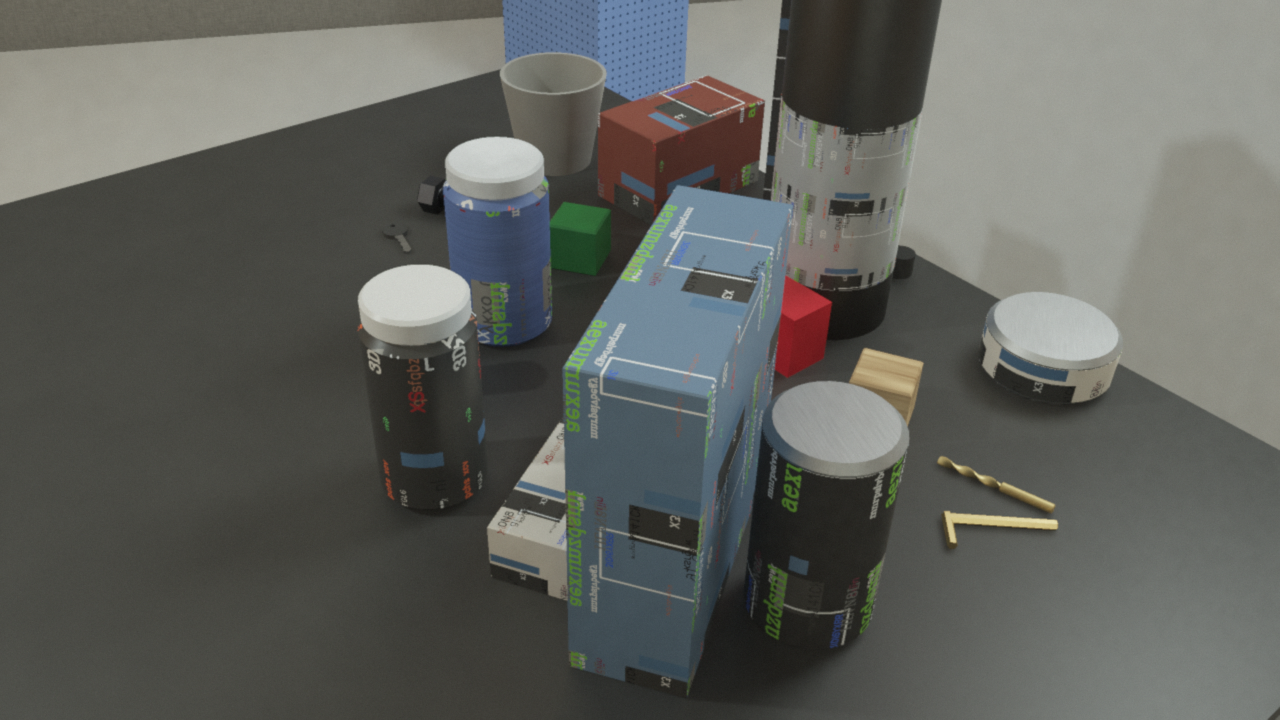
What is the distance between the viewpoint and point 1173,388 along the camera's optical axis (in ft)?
3.796

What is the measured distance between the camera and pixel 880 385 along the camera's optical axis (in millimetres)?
681

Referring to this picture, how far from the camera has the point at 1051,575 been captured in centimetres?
61.2

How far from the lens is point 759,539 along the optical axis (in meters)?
0.547

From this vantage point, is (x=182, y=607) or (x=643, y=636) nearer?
(x=643, y=636)

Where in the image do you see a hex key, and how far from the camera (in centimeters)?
[990,521], 63.8 centimeters

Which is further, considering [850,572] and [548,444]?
[548,444]

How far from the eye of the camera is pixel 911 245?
4.482 feet

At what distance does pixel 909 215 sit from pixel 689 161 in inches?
21.14

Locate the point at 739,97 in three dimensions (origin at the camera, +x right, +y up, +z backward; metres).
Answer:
(0.080, 0.210, -0.924)

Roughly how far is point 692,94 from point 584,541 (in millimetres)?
519

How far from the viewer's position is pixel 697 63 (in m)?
2.932

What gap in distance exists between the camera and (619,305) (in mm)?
484

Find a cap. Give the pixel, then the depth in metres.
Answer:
[904,262], 0.837 metres

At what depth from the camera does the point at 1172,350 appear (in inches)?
44.98

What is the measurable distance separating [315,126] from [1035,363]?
656mm

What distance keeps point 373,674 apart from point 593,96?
531 mm

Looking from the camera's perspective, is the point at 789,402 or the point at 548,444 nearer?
the point at 789,402

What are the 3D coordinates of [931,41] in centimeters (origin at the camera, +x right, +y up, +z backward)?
(17.2, 18.8, -67.9)
